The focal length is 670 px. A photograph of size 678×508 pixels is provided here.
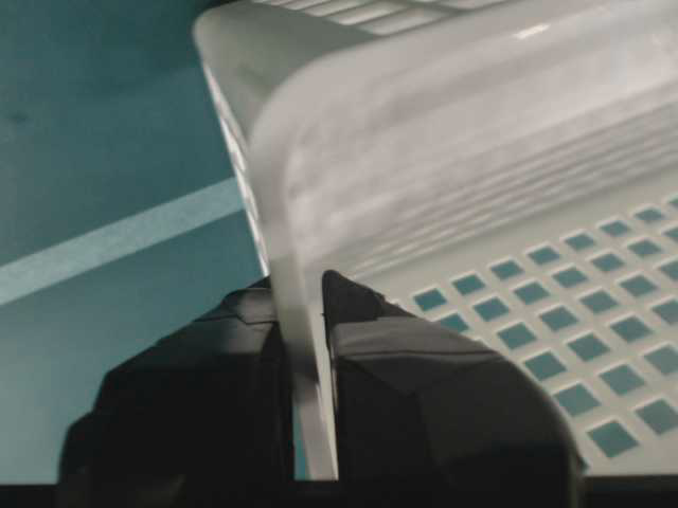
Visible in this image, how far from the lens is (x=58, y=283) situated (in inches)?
8.43

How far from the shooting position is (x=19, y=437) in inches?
9.17

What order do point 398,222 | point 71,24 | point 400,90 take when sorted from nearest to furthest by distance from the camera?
1. point 71,24
2. point 400,90
3. point 398,222

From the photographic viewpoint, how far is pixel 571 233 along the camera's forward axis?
251 millimetres

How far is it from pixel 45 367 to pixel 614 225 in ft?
0.687

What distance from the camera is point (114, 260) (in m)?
0.218

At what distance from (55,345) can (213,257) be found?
0.195 ft

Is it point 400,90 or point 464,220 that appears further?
point 464,220

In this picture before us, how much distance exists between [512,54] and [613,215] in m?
0.077

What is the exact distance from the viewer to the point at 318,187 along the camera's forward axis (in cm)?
22.2

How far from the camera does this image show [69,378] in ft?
0.755

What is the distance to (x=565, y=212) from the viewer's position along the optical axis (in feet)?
0.848

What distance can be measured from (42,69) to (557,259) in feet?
0.590

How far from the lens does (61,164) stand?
7.84 inches

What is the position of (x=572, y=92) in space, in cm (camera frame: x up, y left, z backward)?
(5.7, -8.8, -24.1)

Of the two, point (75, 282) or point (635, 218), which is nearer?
point (75, 282)

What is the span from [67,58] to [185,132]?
0.040 m

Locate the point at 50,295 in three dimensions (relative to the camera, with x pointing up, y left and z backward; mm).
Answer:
(-15, 88, -215)

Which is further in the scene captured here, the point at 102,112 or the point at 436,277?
the point at 436,277

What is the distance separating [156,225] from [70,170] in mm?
32

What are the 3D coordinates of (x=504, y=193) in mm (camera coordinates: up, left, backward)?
(21, -67, -254)

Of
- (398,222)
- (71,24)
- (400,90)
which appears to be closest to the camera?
(71,24)

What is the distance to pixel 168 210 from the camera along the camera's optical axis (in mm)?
218
